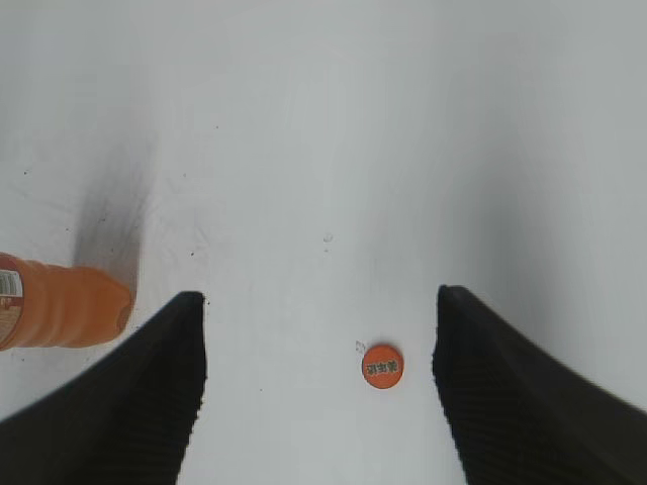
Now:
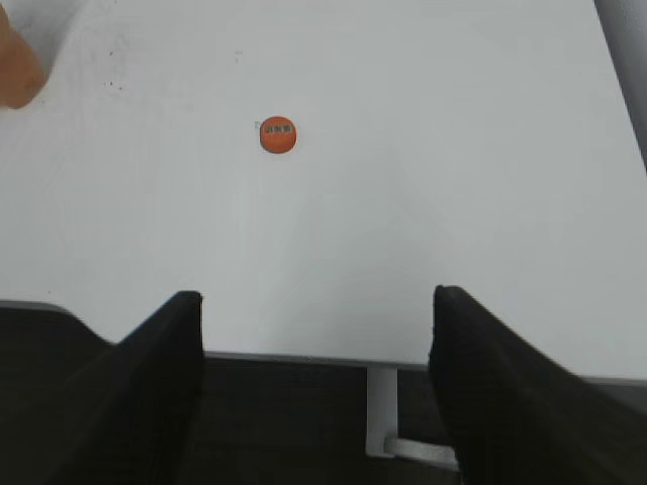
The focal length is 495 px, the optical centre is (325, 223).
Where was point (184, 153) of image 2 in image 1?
[284, 389]
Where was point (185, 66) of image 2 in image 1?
[270, 264]
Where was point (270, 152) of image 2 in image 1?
[375, 386]
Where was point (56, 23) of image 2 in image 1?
[129, 215]
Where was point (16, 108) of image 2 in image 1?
[112, 340]
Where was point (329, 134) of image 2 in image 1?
hidden
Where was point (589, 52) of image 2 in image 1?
out of view
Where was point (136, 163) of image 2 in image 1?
[239, 404]
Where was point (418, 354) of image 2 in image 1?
out of view
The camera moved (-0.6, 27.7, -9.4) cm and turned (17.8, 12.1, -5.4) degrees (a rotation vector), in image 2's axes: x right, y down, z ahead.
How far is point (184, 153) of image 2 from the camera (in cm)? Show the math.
In image 1: (284, 389)
Lens distortion: small
With the camera's turn undone = (284, 389) rotated by (-17.8, -12.1, 5.4) degrees = (129, 590)
Shift in y = 590 - 153 = 437 px
Pixels from centre = 590 - 223 = 367 px
Depth = (focal length * move down - pixels from centre * move ahead) / shift = (495 * 27.7 - 367 * (-9.4)) / 437 = (13711.5 - (-3449.8)) / 437 = 17161.3 / 437 = 39.3 cm
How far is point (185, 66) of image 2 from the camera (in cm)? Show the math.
In image 1: (270, 264)
Lens distortion: small
With the camera's turn undone = (270, 264) rotated by (-17.8, -12.1, 5.4) degrees = (138, 424)
Shift in y = 424 - 66 = 358 px
Pixels from centre = 424 - 223 = 201 px
Depth = (focal length * move down - pixels from centre * move ahead) / shift = (495 * 27.7 - 201 * (-9.4)) / 358 = (13711.5 - (-1889.4)) / 358 = 15600.9 / 358 = 43.6 cm
